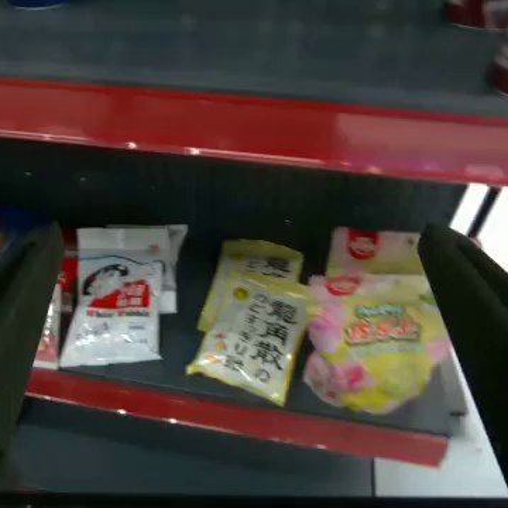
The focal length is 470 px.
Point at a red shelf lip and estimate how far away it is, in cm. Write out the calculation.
Pixel: (448, 147)
Edge pixels: (202, 155), (207, 93)
Span in pixels = sqrt((207 - 202)^2 + (155 - 93)^2) = 62 px
Real span: about 4.0 cm
Depth = focal length * real span / span in pixels = 470 * 4.0 / 62 = 30.3 cm
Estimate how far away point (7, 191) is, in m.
0.83
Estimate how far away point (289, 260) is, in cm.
76.8
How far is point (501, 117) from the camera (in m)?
0.28
